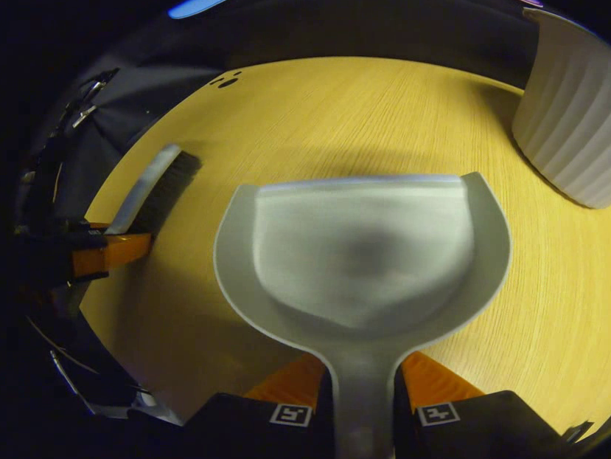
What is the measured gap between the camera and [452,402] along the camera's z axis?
52 millimetres

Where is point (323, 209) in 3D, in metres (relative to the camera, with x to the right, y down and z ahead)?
(0.013, -0.017, 0.182)

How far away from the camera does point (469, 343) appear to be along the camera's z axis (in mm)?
111

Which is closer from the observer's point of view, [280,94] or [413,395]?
[413,395]

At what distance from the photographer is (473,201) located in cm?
14.3

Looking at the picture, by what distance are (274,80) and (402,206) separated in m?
0.343

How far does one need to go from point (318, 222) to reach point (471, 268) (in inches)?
4.68

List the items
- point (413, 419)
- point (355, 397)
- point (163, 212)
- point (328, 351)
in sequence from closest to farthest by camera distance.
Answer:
point (413, 419) → point (355, 397) → point (328, 351) → point (163, 212)

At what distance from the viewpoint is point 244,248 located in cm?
17.9

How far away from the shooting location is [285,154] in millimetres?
235

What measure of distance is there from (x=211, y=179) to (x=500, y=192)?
11.47 inches

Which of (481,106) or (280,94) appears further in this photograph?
(280,94)

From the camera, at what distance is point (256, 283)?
0.169 m

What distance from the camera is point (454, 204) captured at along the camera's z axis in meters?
0.151

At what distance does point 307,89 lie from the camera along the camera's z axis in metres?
0.289

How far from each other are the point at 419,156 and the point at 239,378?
266 mm

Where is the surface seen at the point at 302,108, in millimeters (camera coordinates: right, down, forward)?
(-13, -174, 267)

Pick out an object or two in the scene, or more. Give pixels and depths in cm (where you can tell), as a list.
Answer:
- light grey plastic dustpan [360, 260]: 16.0 cm
- white ribbed garbage bin [589, 146]
- broom [150, 183]
